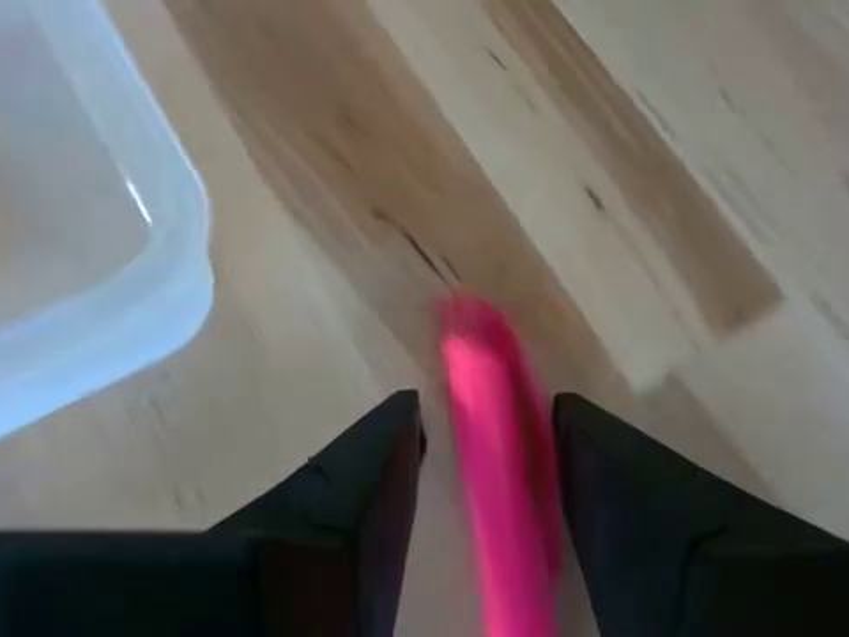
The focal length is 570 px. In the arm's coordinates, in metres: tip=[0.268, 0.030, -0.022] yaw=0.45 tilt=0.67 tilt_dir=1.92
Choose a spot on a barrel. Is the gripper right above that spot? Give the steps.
Barrel: at (478, 399)
Where the gripper would land: (491, 423)
Error right in the image ~ -0.005 m
Error up in the image ~ 0.002 m
Image right, in the arm's axes = (cos(yaw), sin(yaw)) = (cos(0.45), sin(0.45)) = (0.900, 0.435)
Image up, in the arm's axes = (-sin(yaw), cos(yaw)) = (-0.435, 0.900)
Move = error right * image right + error up * image up = -0.005 * (0.900, 0.435) + 0.002 * (-0.435, 0.900) = (-0.005, 0.000) m
Target = tip + move = (0.268, 0.030) + (-0.005, 0.000) = (0.263, 0.030) m
Distance to move = sqrt((-0.005)**2 + 0.000**2) = 0.005 m
Lined up (within 0.02 m)? 0.005 < 0.02, so yes
